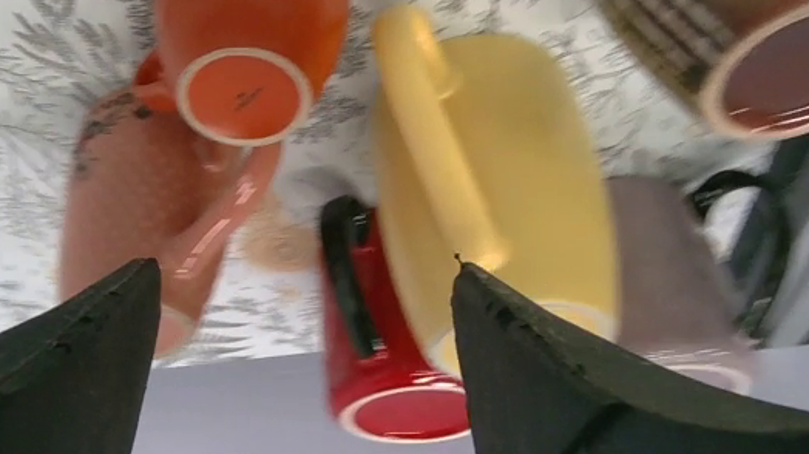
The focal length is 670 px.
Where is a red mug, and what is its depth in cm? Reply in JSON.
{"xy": [382, 342], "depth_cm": 27.0}
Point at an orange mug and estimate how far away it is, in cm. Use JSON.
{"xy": [250, 10], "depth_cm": 17.7}
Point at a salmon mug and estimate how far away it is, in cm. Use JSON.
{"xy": [150, 203], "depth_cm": 22.1}
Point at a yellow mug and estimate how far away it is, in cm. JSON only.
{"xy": [497, 172], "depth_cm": 19.7}
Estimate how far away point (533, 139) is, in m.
0.21
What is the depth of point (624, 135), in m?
0.28
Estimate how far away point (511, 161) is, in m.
0.20
